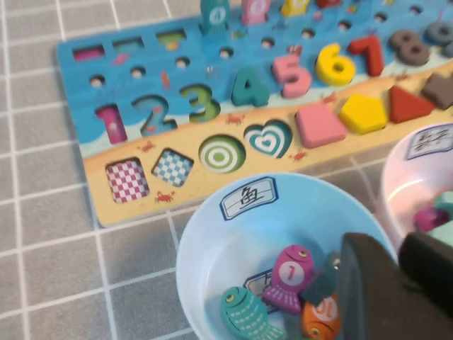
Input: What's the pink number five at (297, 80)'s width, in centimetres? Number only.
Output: 2.5
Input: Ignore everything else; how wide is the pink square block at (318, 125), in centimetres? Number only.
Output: 3.2
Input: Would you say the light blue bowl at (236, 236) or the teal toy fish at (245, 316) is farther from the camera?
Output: light blue bowl
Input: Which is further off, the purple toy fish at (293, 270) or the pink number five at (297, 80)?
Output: pink number five
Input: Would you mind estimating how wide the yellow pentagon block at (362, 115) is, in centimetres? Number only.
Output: 3.6
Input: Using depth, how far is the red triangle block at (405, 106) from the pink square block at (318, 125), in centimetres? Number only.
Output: 7.4
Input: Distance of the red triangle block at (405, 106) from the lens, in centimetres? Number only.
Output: 33.7
